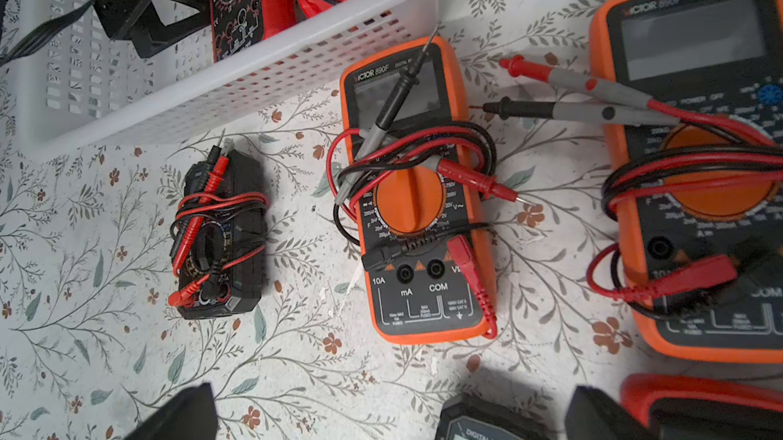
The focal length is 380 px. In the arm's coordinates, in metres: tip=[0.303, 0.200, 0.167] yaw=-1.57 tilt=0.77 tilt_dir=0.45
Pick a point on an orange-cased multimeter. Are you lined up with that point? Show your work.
Orange-cased multimeter: at (699, 39)
Spot straight below the gripper: (490, 339)
Error right in the picture ≈ 0.114 m
Error up in the picture ≈ 0.144 m
Picture right, in the arm's axes = (cos(yaw), sin(yaw)) = (cos(-1.57), sin(-1.57)) = (0.001, -1.000)
Picture up, in the arm's axes = (-sin(yaw), cos(yaw)) = (1.000, 0.001)
Move = error right · picture right + error up · picture up = 0.114 · (0.001, -1.000) + 0.144 · (1.000, 0.001) = (0.144, -0.114) m
Goal = tip + move = (0.303, 0.200) + (0.144, -0.114) = (0.447, 0.086) m
Distance to move = √(0.144² + (-0.114)²) = 0.184 m
Lined up (within 0.02 m)? 0.184 ≥ 0.02, so no
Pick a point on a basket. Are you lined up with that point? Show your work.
Basket: at (93, 93)
Spot straight below the gripper: (490, 339)
Error right in the picture ≈ -0.342 m
Error up in the picture ≈ 0.184 m
Picture right, in the arm's axes = (cos(yaw), sin(yaw)) = (cos(-1.57), sin(-1.57)) = (0.001, -1.000)
Picture up, in the arm's axes = (-sin(yaw), cos(yaw)) = (1.000, 0.001)
Move = error right · picture right + error up · picture up = -0.342 · (0.001, -1.000) + 0.184 · (1.000, 0.001) = (0.184, 0.342) m
Goal = tip + move = (0.303, 0.200) + (0.184, 0.342) = (0.487, 0.542) m
Distance to move = √(0.184² + 0.342²) = 0.388 m
Lined up (within 0.02 m)? 0.388 ≥ 0.02, so no
